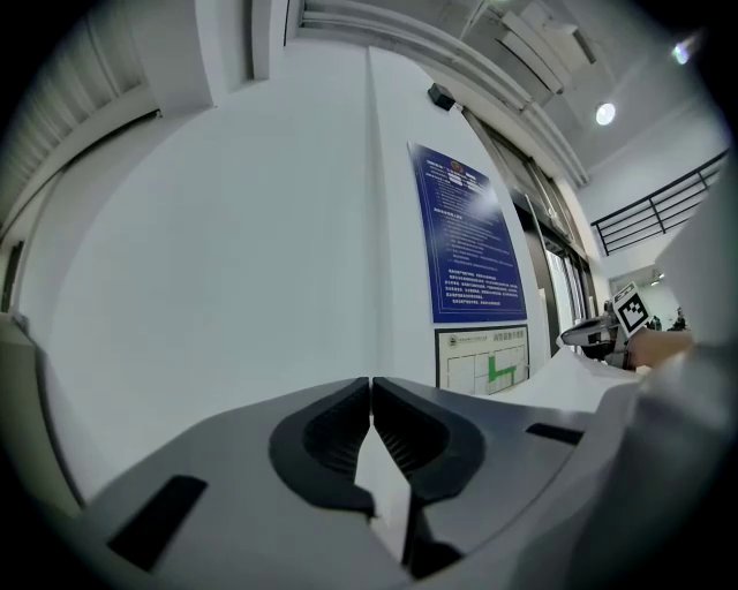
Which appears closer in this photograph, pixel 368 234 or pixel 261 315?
pixel 261 315

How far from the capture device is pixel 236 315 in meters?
0.20

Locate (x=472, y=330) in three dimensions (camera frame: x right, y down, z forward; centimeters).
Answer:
(18.6, 6.6, 28.5)

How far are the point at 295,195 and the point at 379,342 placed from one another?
27.2 cm

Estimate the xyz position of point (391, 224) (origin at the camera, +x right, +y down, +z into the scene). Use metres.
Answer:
(0.038, -0.120, 0.286)

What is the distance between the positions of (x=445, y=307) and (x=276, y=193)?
344mm

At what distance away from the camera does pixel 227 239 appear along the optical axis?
214 millimetres

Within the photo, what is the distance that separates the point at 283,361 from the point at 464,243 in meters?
0.38

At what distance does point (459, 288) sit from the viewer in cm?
29.4

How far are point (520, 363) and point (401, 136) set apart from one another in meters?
0.64

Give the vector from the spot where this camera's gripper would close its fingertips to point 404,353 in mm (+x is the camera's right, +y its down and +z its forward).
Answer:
(43, 33, 133)

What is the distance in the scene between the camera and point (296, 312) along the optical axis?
0.722ft

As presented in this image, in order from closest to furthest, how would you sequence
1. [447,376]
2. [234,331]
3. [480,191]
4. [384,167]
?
1. [234,331]
2. [447,376]
3. [384,167]
4. [480,191]

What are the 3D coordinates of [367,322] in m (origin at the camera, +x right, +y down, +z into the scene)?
(-0.003, 0.039, 0.241)

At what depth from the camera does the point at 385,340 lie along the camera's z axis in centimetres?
24.1

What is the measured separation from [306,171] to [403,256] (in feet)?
0.78

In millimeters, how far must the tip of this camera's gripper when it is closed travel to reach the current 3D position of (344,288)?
153

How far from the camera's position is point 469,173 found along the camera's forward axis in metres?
0.41

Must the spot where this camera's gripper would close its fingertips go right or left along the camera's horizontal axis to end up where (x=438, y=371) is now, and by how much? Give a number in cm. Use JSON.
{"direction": "right", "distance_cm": 10.1}

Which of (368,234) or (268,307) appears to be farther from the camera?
(368,234)

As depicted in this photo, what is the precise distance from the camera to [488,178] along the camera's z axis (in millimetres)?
444

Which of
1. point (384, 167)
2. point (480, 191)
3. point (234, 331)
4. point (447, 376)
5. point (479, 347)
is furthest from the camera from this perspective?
point (480, 191)

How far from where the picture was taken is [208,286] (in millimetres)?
194

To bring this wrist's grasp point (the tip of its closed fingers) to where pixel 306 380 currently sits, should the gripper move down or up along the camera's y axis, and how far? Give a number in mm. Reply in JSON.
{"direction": "down", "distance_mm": 59}

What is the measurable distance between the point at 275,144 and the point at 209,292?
32.1 centimetres

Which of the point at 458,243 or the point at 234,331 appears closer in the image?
the point at 234,331

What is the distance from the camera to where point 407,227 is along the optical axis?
0.29 m
